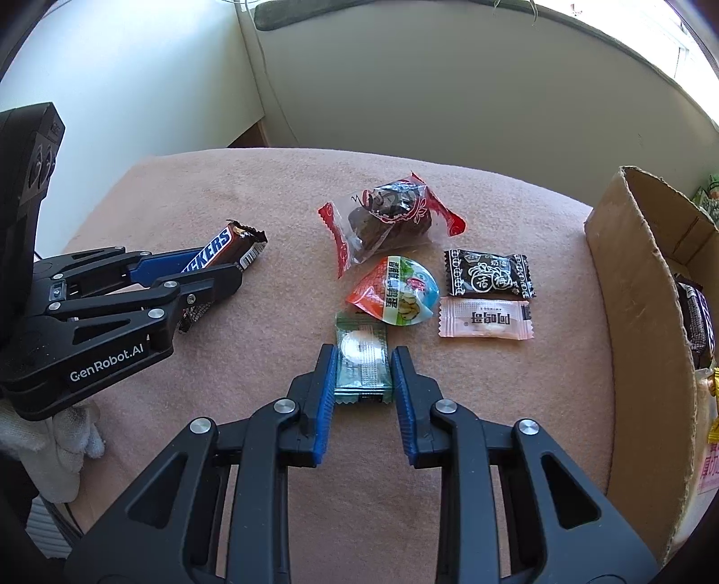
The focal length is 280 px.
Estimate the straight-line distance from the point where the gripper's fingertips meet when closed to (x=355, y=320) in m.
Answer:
0.020

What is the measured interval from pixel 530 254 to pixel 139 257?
0.238 meters

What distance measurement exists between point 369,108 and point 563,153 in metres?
0.443

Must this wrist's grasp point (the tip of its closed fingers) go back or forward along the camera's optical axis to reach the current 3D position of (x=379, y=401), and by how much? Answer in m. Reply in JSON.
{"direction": "back", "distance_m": 0.019}

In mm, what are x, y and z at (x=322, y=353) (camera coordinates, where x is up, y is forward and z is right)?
(-28, 109, -15)

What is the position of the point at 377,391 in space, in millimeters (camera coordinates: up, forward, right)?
(-43, 106, 7)

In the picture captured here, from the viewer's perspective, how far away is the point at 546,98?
13.96 inches

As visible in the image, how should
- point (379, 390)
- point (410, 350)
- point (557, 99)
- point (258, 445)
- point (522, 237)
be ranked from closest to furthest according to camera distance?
point (258, 445) → point (379, 390) → point (410, 350) → point (522, 237) → point (557, 99)

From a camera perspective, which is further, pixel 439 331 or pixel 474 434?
pixel 439 331

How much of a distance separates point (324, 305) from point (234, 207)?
0.122 m

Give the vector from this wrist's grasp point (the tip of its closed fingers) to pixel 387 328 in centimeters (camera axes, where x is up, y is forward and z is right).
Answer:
(1.5, 0.4, 1.2)

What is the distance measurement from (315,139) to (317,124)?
0.149 ft

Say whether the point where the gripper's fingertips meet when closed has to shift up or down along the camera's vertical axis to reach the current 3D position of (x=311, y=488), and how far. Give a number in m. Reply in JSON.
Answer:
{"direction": "down", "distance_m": 0.053}

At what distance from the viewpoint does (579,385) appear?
0.337ft

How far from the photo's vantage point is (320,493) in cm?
9.5

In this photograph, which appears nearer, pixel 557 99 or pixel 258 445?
pixel 258 445

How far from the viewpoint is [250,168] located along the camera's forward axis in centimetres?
22.7

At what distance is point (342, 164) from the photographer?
212 millimetres

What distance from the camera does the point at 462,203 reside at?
175 millimetres

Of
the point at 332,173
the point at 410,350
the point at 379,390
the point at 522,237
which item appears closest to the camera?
the point at 379,390

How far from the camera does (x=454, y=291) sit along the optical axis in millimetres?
135

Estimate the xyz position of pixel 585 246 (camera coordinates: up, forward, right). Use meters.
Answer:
(0.026, 0.146, 0.158)

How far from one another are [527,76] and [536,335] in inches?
20.39

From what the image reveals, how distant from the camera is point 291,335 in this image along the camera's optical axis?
0.451ft

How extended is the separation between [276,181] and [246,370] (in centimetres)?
15.3

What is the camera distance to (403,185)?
0.140m

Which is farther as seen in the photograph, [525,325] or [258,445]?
[525,325]
